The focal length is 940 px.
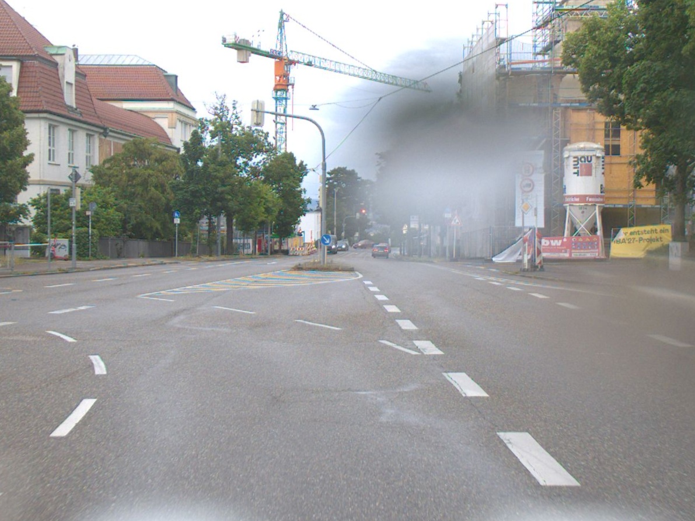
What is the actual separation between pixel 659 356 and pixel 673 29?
19.6m

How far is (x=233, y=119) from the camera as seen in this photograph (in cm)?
7879

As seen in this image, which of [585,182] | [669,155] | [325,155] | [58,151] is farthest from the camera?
[58,151]

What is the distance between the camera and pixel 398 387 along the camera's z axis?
29.7 feet

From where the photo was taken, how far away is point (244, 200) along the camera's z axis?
77774 millimetres

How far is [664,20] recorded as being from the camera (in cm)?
2957

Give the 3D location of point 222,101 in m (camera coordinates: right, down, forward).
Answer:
(-10.57, -12.78, 79.10)

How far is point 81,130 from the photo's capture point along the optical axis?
222 feet

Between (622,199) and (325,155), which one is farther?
(622,199)

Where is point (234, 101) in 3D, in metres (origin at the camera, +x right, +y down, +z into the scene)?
(-9.59, -12.79, 79.35)

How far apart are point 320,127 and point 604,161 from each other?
26.9 meters

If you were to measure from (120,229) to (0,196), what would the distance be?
11.7 metres

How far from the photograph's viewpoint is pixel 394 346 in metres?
12.2

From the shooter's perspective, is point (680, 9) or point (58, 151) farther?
point (58, 151)

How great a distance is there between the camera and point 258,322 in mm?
14975

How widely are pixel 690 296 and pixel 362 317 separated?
886cm

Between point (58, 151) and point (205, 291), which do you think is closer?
point (205, 291)

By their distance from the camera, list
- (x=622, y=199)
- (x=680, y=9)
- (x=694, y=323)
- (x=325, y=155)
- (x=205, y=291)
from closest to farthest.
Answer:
(x=694, y=323) → (x=205, y=291) → (x=680, y=9) → (x=325, y=155) → (x=622, y=199)

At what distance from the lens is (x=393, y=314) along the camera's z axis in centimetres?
1691

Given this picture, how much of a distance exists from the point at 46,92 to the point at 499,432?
2346 inches

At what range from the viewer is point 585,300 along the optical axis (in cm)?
2050

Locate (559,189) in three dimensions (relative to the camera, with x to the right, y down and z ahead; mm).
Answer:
(13534, -4308, 59859)

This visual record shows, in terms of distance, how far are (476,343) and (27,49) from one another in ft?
184
